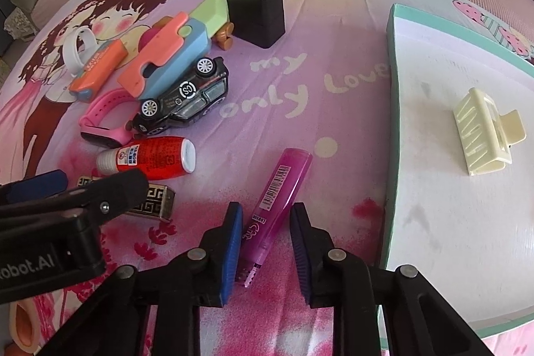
Let's figure out how wide the purple tube located at 279,187 is. Give it in inches. Just the number.
0.6
How far is it from the purple tube located at 279,187 over to the teal-rimmed white tray located at 396,106? Give it in inches. Just the number.
3.1
